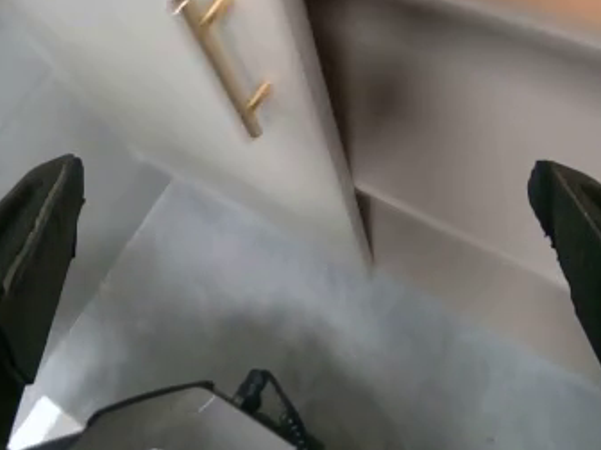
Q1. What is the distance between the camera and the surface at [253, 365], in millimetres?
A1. 971

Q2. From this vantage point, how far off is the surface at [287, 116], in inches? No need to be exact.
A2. 16

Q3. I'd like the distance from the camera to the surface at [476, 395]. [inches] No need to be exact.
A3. 35

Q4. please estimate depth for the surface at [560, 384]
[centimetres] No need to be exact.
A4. 87

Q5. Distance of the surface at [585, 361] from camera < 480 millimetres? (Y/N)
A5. N.

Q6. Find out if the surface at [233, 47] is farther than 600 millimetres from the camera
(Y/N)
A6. N.

